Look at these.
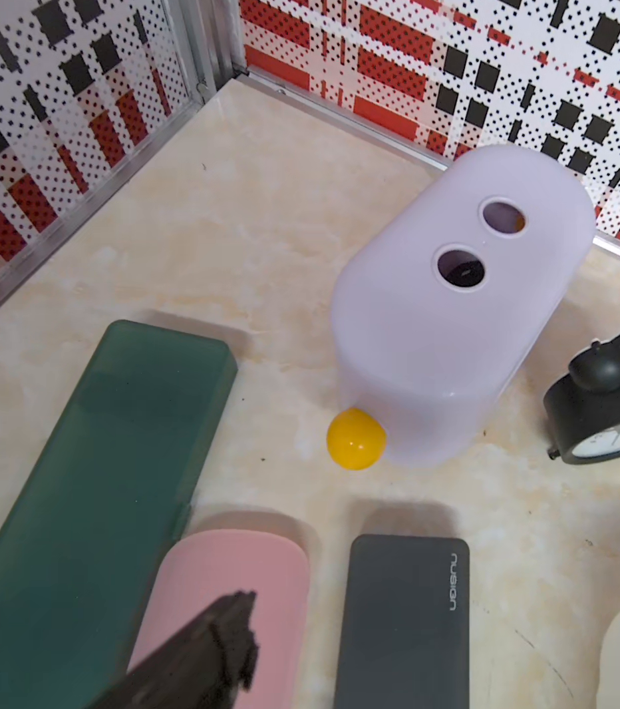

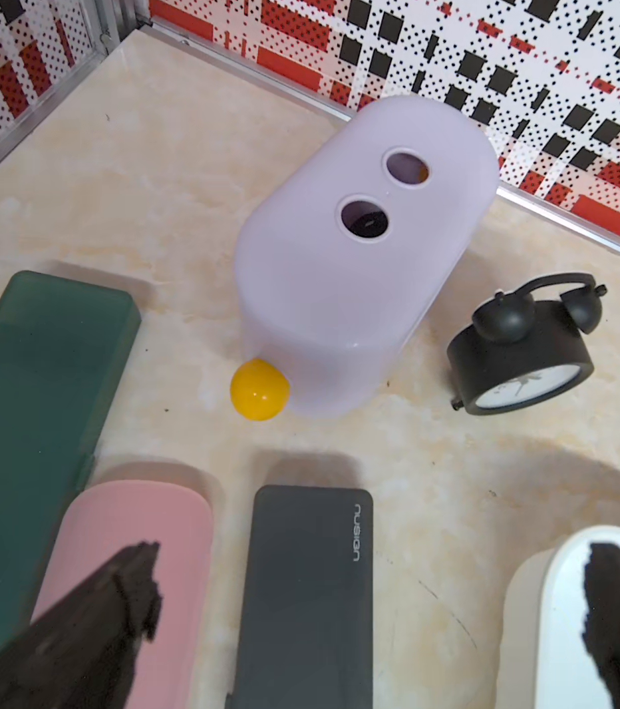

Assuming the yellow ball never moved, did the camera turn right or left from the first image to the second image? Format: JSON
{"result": "right"}
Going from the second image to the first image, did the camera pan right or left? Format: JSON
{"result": "left"}
